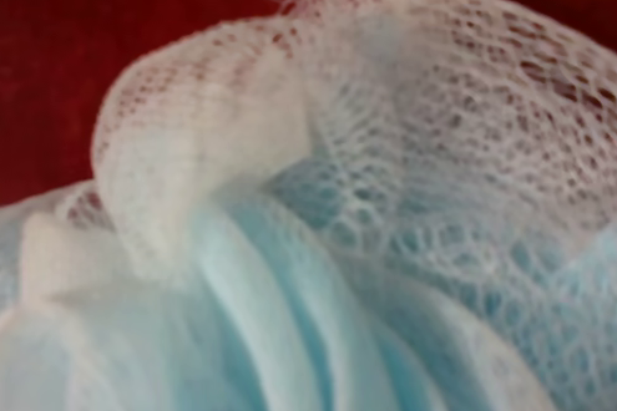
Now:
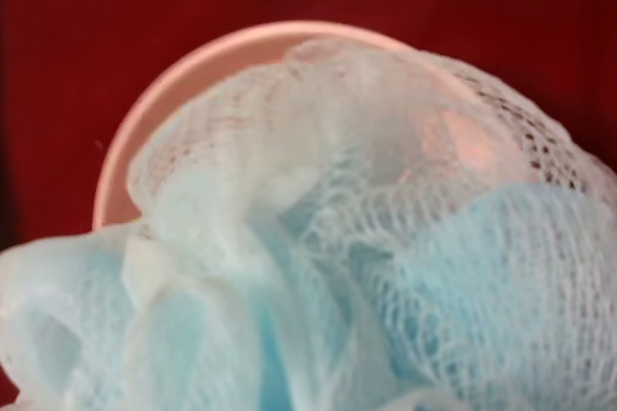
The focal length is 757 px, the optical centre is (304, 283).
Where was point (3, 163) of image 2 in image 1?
out of view
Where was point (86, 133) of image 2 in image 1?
out of view
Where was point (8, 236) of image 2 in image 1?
out of view
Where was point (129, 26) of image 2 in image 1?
out of view
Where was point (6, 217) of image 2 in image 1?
out of view
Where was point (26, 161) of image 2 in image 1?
out of view
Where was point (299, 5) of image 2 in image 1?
out of view
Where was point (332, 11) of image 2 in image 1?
out of view
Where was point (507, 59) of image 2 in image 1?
out of view
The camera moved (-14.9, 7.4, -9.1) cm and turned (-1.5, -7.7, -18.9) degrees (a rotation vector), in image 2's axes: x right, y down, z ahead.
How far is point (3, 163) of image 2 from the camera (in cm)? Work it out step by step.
Match in image 1: out of view, so can't triangulate
Depth by eye ≈ 34.1 cm
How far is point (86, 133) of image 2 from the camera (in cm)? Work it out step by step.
Match in image 1: out of view, so can't triangulate
Depth by eye ≈ 32.4 cm
